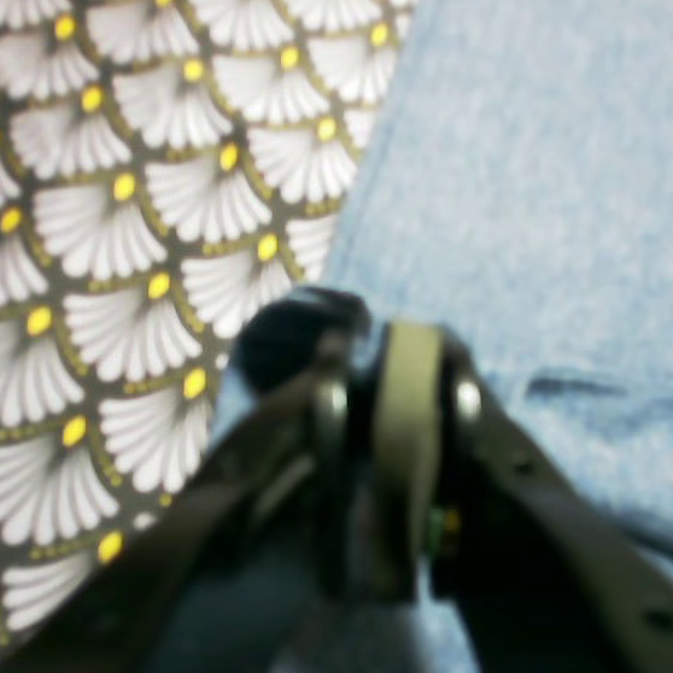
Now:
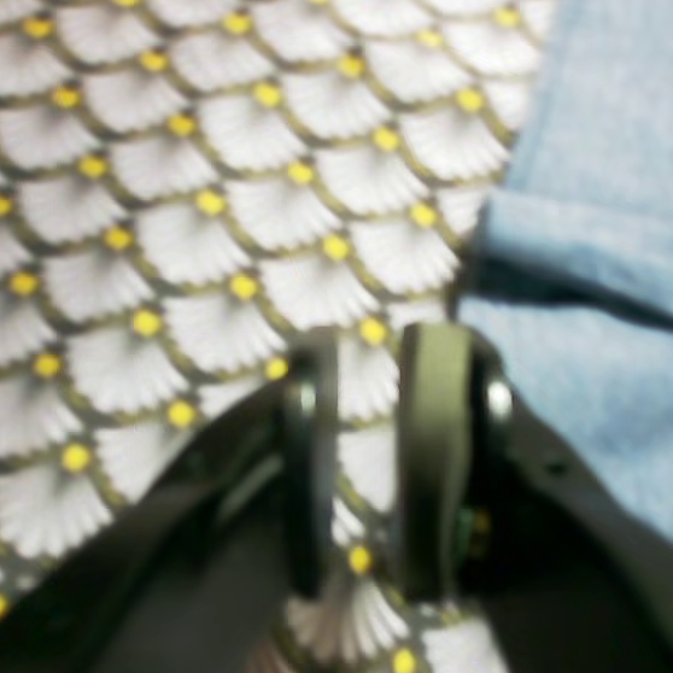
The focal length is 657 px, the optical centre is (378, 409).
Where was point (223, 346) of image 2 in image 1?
[36, 508]
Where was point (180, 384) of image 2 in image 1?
out of view
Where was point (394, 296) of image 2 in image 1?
hidden
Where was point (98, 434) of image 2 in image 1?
out of view
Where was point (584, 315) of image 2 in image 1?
hidden
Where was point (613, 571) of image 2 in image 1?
on the gripper
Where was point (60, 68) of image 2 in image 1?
out of view
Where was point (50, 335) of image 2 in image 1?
out of view
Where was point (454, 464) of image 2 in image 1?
on the gripper
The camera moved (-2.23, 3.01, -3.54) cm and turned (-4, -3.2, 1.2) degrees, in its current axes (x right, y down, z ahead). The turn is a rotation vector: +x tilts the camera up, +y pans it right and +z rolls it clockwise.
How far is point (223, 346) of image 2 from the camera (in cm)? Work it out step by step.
Match in image 1: (36, 508)
Lens distortion: small
With the camera's turn undone = (36, 508) rotated by (4, 3.2, -1.2) degrees = (86, 466)
Shift in x = 86 − 223 = -137 px
Pixels from centre = 86 − 378 = -292 px
Depth = (focal length × move right − pixels from centre × move ahead) / shift = (657 × (-2.23) − (-292) × (-3.54)) / (-137) = (-1465.11 − 1033.68) / (-137) = -2498.79 / (-137) = 18.2 cm
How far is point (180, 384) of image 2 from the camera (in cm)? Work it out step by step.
Match in image 1: out of view, so can't triangulate
Estimated depth ≈ 17.7 cm
